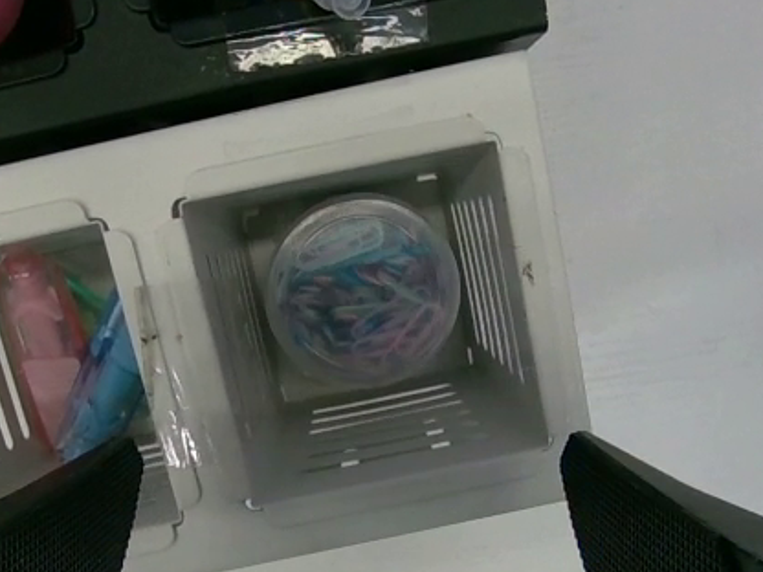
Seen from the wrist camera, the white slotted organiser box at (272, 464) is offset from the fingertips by 22 millimetres to the left.
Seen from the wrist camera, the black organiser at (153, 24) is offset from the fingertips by 43 millimetres to the left.
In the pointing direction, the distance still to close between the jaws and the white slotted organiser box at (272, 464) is 19 millimetres.
